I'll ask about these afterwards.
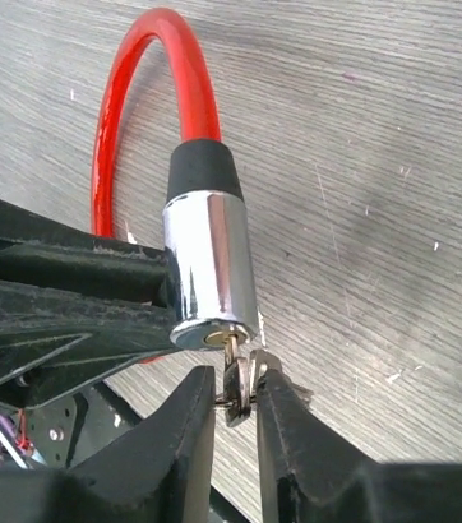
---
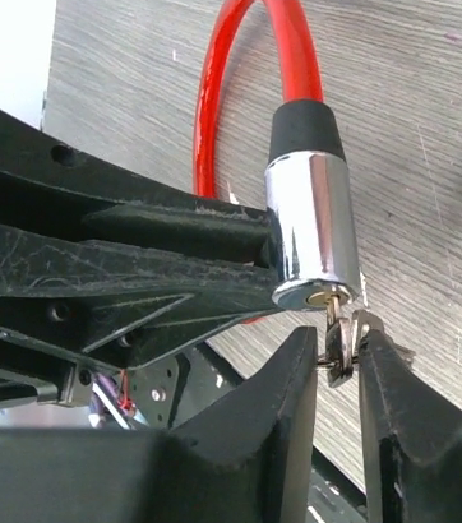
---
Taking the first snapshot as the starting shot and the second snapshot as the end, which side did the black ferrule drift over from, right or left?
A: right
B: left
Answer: B
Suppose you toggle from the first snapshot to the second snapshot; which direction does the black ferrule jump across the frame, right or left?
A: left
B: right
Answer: B
